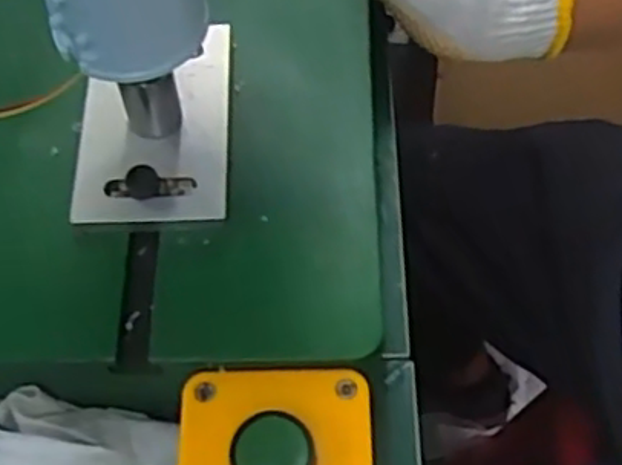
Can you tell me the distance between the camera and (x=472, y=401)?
44.30 inches

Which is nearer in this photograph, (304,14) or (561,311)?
(304,14)

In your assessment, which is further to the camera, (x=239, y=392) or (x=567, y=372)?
(x=567, y=372)

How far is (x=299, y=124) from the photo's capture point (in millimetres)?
381

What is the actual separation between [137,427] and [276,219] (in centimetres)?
9.7

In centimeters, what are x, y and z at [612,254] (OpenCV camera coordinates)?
(20.9, 1.5, 62.5)

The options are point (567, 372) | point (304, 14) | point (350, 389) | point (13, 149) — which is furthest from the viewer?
point (567, 372)

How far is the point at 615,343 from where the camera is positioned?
1.999 feet

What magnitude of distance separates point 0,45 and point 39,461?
0.180 meters

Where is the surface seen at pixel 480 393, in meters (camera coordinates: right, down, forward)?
(0.205, 0.195, 1.107)

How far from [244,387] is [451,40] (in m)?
0.212

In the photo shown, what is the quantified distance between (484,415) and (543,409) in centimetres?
31.2

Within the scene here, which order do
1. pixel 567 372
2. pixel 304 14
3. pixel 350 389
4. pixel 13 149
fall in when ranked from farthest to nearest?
1. pixel 567 372
2. pixel 304 14
3. pixel 13 149
4. pixel 350 389

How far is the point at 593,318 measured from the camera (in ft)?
2.033

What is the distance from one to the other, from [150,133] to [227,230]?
0.172 feet

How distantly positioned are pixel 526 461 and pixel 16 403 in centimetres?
61.0

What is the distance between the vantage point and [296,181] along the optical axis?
36.6 centimetres

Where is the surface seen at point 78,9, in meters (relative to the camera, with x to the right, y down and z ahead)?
(-0.074, -0.071, 0.283)

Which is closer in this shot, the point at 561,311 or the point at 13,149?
the point at 13,149

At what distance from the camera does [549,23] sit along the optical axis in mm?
453

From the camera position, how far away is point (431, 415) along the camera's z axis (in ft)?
3.731

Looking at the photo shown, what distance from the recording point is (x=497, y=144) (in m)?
0.671

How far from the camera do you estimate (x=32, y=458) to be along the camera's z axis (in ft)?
1.143
